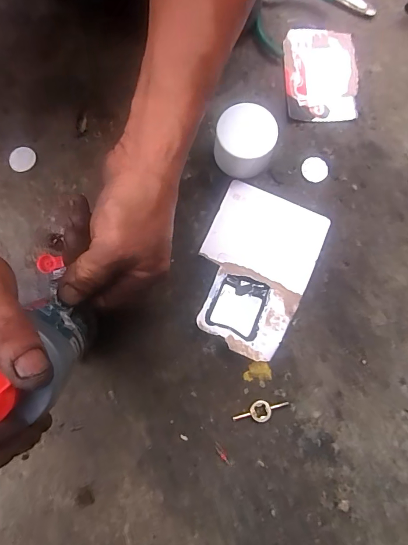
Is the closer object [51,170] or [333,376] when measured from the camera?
[333,376]

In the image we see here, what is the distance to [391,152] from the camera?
0.40m

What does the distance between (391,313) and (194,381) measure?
19.9cm

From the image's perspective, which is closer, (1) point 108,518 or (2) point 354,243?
(1) point 108,518

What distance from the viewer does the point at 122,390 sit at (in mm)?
349

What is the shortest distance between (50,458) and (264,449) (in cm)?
19.1

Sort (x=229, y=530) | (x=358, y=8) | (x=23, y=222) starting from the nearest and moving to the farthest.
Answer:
(x=229, y=530) < (x=23, y=222) < (x=358, y=8)

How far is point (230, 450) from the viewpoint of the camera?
1.114 ft

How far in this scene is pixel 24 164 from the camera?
395mm

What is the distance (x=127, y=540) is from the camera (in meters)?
0.32

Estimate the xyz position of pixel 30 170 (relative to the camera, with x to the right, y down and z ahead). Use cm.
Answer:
(-17.9, -10.5, 39.3)

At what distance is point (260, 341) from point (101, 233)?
0.18 metres

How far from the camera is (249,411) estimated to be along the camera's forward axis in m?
0.34

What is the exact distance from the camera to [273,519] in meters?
0.33

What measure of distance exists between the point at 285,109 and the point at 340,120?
5.9 centimetres

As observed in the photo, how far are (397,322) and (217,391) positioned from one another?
0.602ft

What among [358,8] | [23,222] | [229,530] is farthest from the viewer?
[358,8]

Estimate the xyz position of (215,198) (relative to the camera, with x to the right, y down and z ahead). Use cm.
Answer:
(1.1, -7.4, 38.1)

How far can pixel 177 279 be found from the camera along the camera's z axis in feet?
1.21

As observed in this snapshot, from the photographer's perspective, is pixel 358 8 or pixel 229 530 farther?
pixel 358 8

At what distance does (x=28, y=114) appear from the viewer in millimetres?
407

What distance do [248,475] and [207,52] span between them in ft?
1.09

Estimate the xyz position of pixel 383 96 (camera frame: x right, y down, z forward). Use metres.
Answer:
(0.194, -0.190, 0.410)
